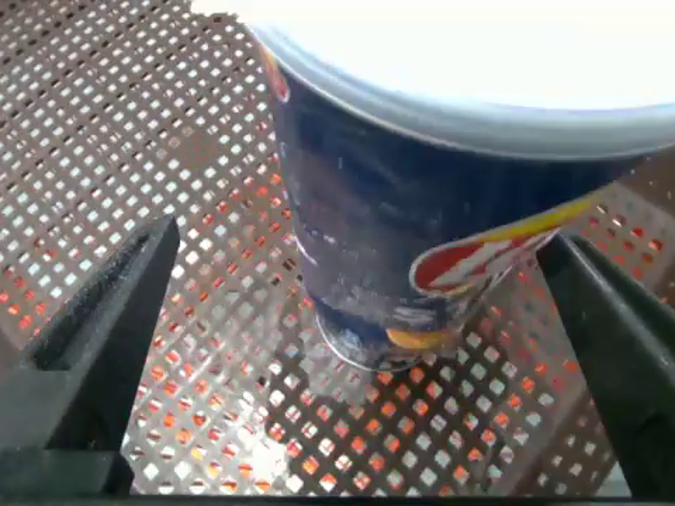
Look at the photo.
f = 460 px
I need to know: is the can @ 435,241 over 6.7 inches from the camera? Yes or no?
No.
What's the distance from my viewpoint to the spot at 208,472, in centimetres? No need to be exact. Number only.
23
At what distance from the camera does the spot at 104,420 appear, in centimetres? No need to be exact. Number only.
9
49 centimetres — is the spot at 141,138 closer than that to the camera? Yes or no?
Yes.
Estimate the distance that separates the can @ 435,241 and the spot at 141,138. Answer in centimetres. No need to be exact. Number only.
26
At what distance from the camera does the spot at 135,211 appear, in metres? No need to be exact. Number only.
0.28
